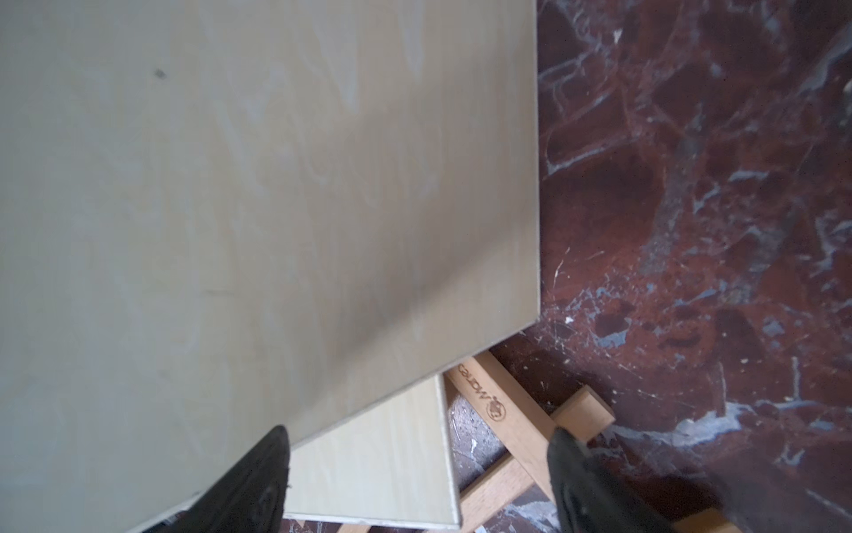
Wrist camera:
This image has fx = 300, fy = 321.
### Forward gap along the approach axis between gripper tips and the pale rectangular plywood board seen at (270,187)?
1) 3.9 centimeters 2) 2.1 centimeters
1

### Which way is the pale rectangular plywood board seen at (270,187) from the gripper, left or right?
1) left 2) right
1

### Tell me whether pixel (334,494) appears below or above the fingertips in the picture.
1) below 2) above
1

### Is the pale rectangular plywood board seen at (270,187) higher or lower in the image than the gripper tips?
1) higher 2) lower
1

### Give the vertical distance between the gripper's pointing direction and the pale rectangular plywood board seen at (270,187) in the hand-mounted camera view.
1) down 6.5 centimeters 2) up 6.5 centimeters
2

